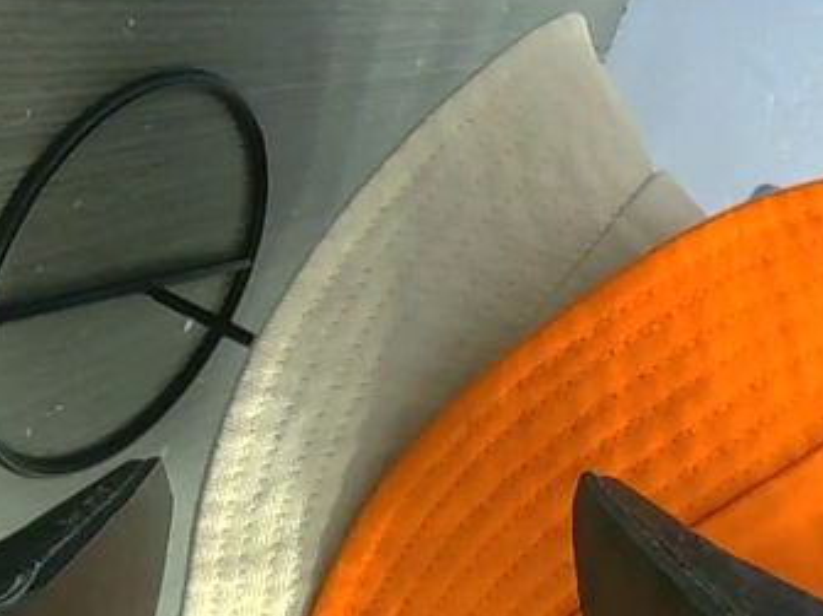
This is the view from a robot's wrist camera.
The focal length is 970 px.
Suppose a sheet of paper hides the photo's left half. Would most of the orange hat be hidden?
no
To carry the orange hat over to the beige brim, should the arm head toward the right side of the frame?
no
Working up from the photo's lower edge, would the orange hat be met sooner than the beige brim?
yes
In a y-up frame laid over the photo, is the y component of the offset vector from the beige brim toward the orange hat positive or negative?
negative
